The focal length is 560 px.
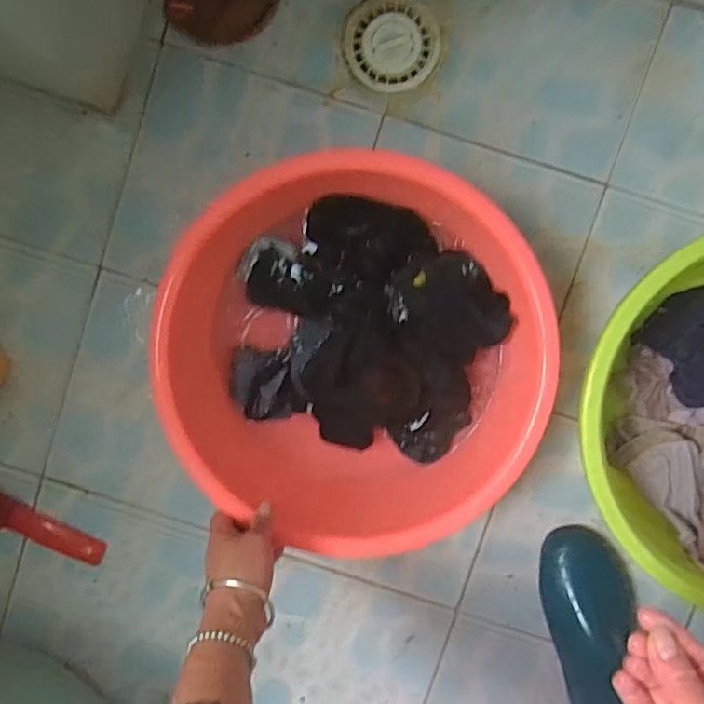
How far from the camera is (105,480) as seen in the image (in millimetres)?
641

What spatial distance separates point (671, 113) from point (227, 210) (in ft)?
1.552

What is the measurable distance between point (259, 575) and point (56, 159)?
48.2 cm

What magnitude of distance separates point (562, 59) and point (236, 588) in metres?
0.585

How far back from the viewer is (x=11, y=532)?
2.090 feet

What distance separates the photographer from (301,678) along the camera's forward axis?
64.4cm

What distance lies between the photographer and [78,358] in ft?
2.077

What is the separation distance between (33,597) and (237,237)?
48.7 centimetres

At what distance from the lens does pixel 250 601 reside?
1.366ft

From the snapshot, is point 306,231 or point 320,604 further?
point 320,604

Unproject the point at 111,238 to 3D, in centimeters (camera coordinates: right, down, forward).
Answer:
(-26.5, -12.5, 62.0)

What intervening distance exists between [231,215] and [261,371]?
0.536 feet

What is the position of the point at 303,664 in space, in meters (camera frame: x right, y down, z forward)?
(-0.056, 0.357, 0.643)

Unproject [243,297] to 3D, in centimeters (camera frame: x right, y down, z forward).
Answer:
(-11.0, -5.5, 56.9)

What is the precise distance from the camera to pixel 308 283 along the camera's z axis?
0.569 meters

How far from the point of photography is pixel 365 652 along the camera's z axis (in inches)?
25.50

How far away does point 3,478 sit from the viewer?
634mm

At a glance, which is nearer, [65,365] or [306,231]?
[306,231]

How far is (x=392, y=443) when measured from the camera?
0.593 meters

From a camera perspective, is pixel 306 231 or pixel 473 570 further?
pixel 473 570

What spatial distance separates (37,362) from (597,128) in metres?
0.660
